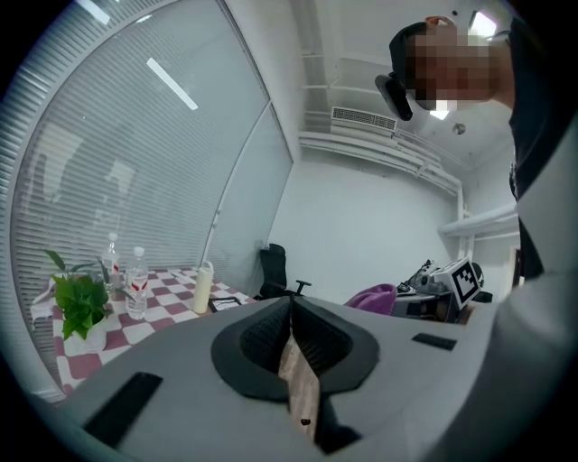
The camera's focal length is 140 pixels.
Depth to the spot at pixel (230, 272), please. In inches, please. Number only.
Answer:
51.1
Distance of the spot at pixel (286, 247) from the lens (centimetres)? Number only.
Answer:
209.3
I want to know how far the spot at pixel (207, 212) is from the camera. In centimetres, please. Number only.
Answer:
87.7
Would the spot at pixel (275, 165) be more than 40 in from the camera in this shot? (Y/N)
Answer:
Y
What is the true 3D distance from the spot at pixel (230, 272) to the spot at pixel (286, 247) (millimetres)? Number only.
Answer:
981
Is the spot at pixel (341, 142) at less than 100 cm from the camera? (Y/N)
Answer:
N
